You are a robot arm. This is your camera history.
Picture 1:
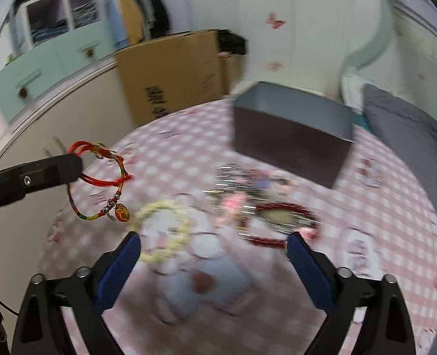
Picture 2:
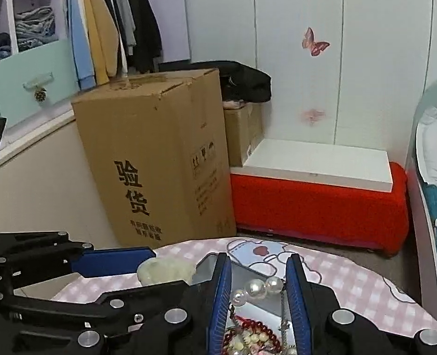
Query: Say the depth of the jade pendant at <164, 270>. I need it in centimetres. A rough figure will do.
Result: 18
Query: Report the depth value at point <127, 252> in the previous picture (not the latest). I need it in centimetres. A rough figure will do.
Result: 9
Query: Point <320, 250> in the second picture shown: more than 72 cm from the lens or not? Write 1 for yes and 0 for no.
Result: 1
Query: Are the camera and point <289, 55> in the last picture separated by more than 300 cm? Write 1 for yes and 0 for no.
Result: 0
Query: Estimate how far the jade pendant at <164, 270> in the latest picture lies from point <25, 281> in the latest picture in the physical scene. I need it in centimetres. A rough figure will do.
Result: 9
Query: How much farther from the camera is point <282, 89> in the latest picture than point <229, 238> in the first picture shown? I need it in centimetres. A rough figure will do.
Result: 114
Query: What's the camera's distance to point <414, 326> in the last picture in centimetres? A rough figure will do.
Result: 23
